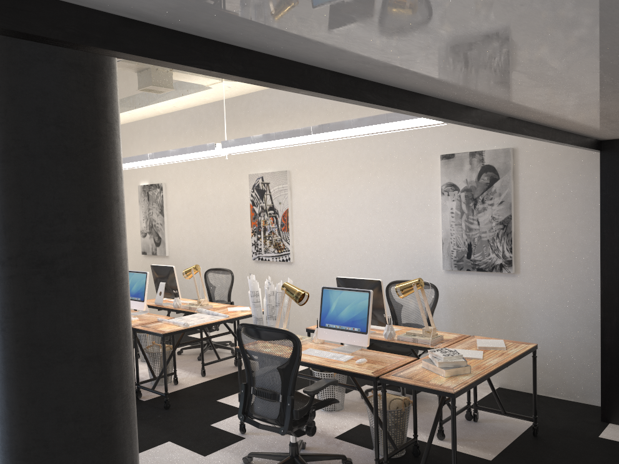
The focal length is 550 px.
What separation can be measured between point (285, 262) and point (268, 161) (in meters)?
1.37

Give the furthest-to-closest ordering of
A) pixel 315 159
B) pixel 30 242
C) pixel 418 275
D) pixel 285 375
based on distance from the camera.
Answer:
pixel 315 159
pixel 418 275
pixel 285 375
pixel 30 242

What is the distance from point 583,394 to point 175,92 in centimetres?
510

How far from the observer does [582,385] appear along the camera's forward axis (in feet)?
16.2

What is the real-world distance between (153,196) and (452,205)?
5367mm

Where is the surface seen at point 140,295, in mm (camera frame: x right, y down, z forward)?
(-1837, 692, 5999)

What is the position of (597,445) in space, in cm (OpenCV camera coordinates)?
(213, 158, 406)

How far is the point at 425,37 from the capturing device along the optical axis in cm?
153

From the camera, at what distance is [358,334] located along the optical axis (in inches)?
161

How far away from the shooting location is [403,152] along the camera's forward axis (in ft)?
19.8

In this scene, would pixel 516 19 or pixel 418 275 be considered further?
pixel 418 275

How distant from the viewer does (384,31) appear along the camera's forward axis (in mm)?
1472

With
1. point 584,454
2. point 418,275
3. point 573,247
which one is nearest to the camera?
point 584,454

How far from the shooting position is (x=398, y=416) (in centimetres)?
409

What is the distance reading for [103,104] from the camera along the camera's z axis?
2064 millimetres

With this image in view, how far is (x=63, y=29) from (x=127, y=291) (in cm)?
122

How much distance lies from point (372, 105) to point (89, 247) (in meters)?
1.16

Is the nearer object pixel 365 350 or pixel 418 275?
pixel 365 350

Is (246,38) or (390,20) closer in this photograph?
(390,20)

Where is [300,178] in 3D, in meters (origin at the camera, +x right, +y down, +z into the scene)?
(-0.11, -0.67, 7.04)

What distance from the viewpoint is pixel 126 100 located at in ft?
22.4

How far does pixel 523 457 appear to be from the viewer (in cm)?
392

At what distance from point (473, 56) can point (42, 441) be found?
1956 mm
